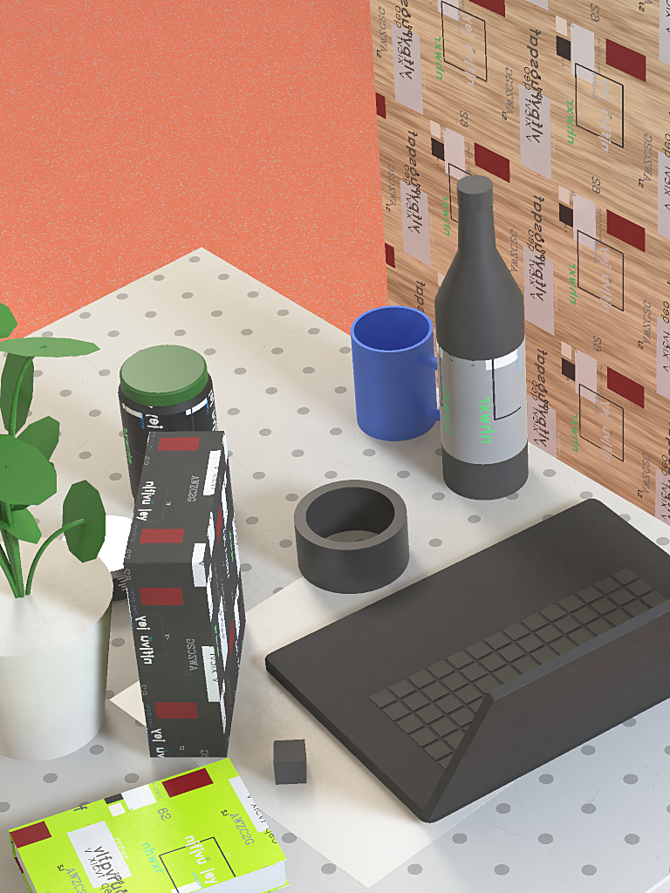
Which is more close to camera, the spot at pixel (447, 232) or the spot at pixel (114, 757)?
The spot at pixel (114, 757)
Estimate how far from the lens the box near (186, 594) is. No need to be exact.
About 207 centimeters
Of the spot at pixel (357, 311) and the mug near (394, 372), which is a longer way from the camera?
The spot at pixel (357, 311)
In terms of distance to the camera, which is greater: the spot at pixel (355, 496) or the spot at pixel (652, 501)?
The spot at pixel (652, 501)
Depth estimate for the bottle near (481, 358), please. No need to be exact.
About 232 centimeters
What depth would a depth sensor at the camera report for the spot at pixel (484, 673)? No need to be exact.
About 221 centimeters
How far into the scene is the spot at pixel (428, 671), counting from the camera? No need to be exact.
About 222 centimeters
